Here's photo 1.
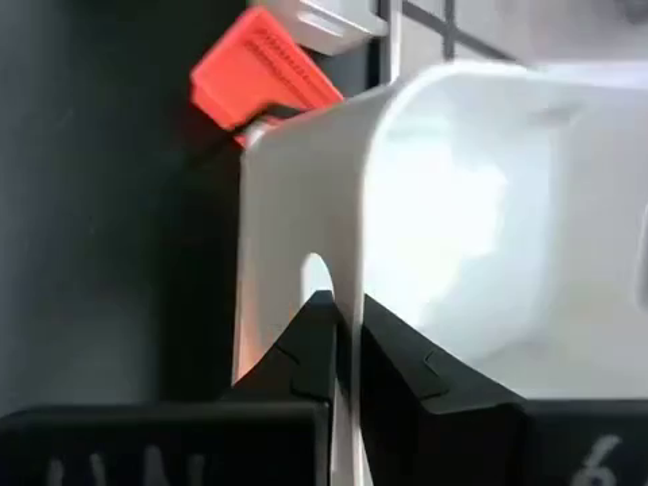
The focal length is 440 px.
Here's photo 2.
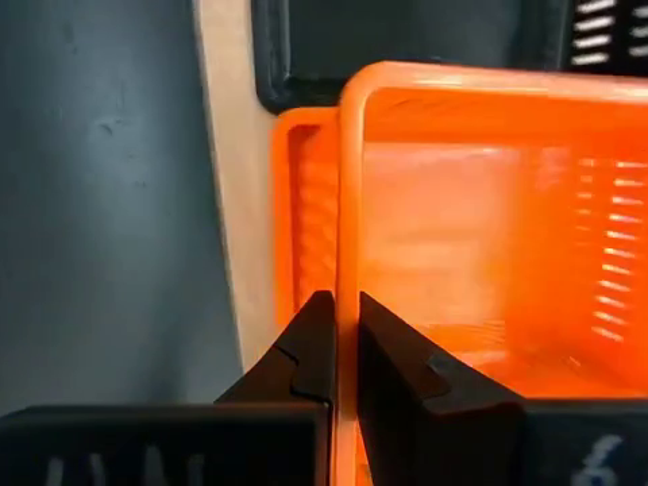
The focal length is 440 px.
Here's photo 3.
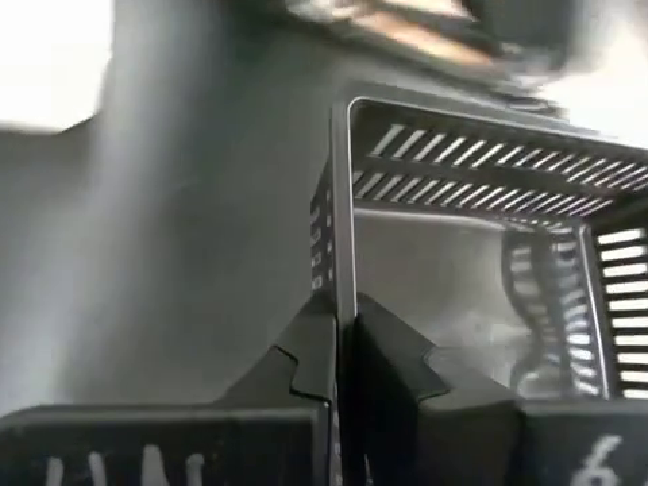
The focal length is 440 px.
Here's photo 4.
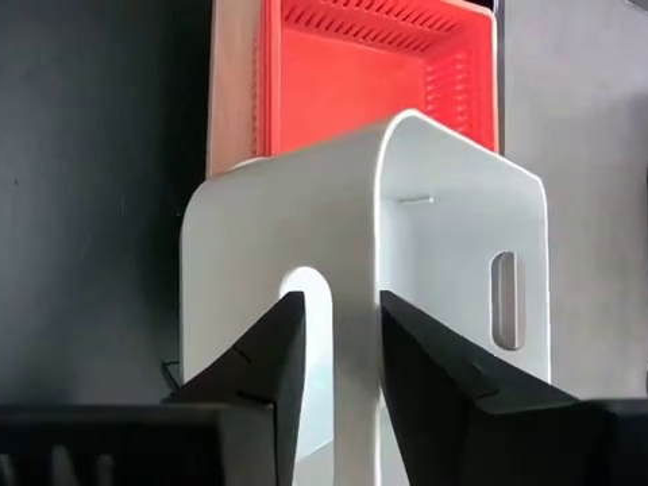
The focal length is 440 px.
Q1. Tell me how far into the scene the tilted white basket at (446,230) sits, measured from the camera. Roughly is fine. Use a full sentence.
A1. The image puts the tilted white basket at (446,230) at a depth of 231 mm.

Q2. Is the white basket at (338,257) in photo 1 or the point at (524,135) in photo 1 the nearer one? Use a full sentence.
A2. Comparing the white basket at (338,257) in photo 1 and the point at (524,135) in photo 1, the smaller distance from the camera belongs to the white basket at (338,257) in photo 1.

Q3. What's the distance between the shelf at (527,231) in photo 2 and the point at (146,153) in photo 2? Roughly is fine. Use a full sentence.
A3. A string stretched from the shelf at (527,231) in photo 2 to the point at (146,153) in photo 2 would measure 251 mm.

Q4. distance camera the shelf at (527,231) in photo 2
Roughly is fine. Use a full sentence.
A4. The camera depth at the shelf at (527,231) in photo 2 is 200 mm.

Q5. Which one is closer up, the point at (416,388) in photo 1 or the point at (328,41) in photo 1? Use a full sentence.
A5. Comparing the point at (416,388) in photo 1 and the point at (328,41) in photo 1, the smaller distance from the camera belongs to the point at (416,388) in photo 1.

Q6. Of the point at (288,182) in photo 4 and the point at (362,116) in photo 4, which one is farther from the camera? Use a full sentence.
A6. From the camera's viewpoint, the farther of the point at (362,116) in photo 4 and the point at (288,182) in photo 4 is the point at (362,116) in photo 4.

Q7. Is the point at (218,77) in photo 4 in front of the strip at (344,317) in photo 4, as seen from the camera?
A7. No.

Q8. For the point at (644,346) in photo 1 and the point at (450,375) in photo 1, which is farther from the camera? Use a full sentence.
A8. From the camera's viewpoint, the farther of the point at (644,346) in photo 1 and the point at (450,375) in photo 1 is the point at (644,346) in photo 1.

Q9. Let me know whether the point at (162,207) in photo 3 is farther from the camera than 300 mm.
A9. Yes.

